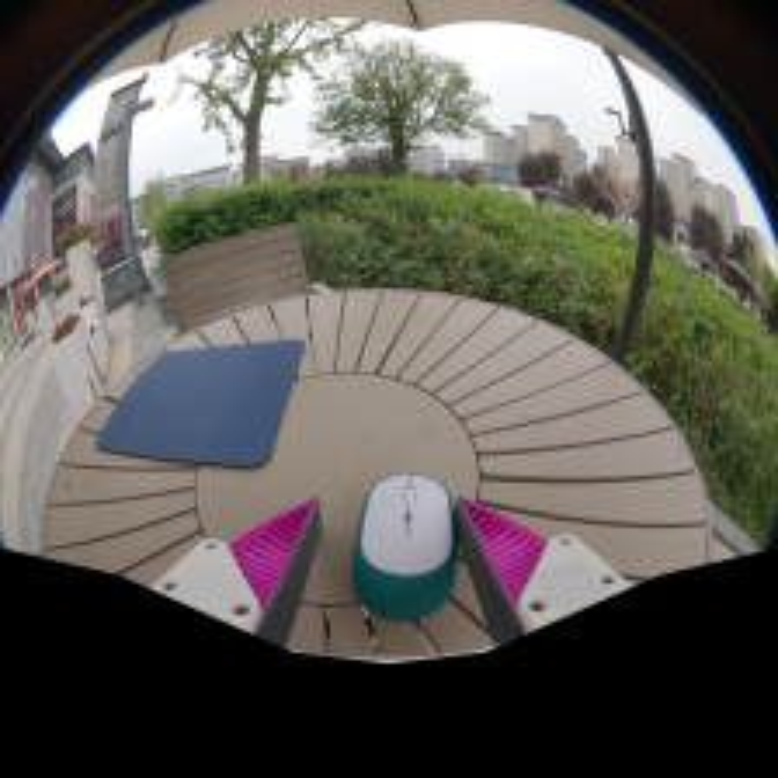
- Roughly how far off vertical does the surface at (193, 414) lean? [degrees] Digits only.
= 90
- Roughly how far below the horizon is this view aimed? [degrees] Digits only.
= 38
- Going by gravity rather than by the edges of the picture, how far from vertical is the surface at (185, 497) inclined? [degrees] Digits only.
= 90
